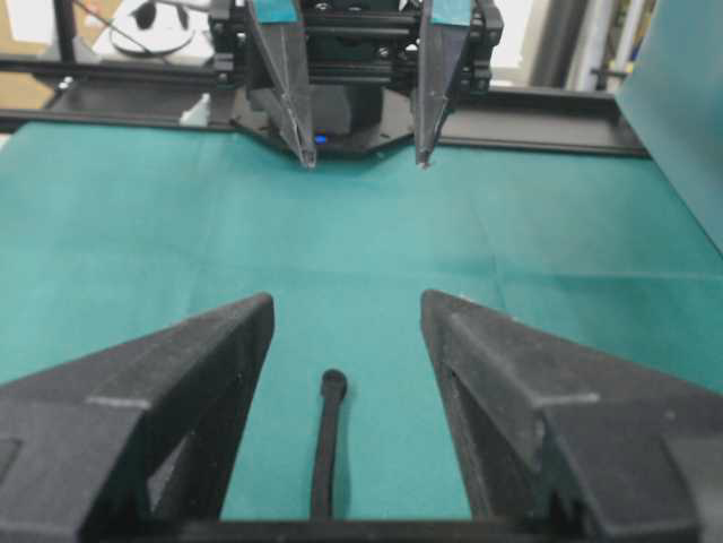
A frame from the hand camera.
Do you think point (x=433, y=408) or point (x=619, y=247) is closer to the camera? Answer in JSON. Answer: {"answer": "point (x=433, y=408)"}
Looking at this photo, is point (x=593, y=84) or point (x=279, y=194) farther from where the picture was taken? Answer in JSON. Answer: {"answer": "point (x=593, y=84)"}
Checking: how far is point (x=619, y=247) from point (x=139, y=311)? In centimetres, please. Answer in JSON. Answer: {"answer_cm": 43.0}
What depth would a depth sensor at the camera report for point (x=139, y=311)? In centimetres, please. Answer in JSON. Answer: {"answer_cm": 53.0}
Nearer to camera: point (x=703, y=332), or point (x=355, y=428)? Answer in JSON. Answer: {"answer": "point (x=355, y=428)"}
